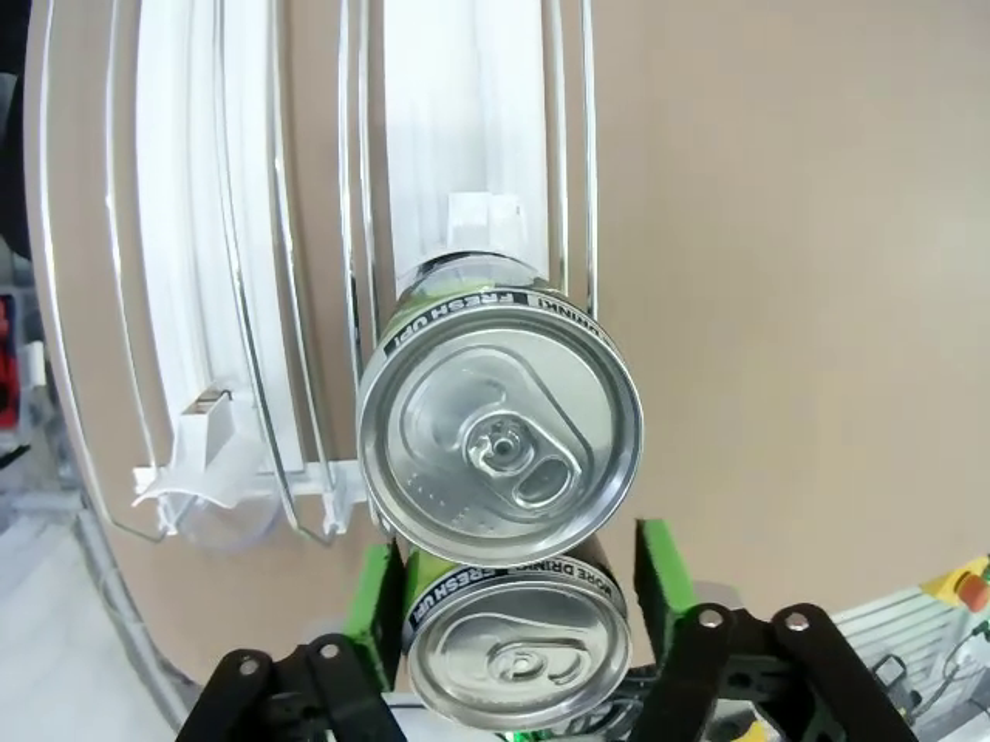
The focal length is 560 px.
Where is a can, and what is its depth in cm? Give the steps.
Pixel: (500, 413)
Edges: (433, 553), (564, 297)
Span in pixels = sqrt((564 - 433)^2 + (553 - 297)^2) = 288 px
Physical span ≈ 5.7 cm
Distance from the camera = focal length * physical span / span in pixels = 560 * 5.7 / 288 = 11.1 cm
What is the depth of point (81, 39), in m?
0.18
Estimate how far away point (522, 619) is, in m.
0.11
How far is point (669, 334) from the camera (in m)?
0.26
